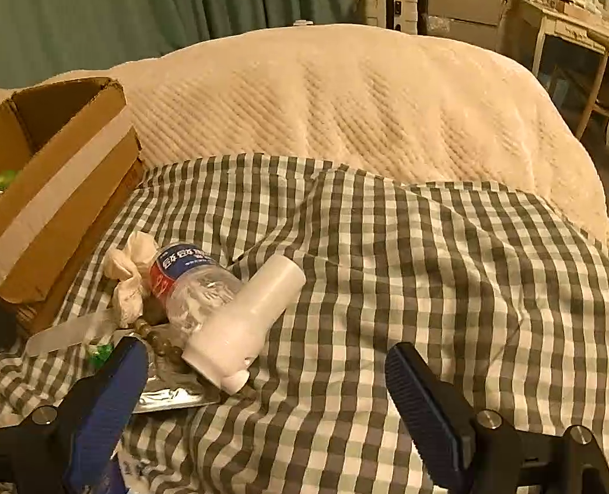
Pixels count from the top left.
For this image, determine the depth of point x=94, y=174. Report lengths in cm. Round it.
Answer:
34 cm, roughly.
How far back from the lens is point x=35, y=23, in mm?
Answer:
About 852 mm.
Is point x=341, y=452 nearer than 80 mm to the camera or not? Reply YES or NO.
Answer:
NO
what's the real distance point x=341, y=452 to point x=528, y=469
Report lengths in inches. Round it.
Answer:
Best guess: 5 in.
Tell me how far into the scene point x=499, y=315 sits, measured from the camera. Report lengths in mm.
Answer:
Approximately 202 mm.
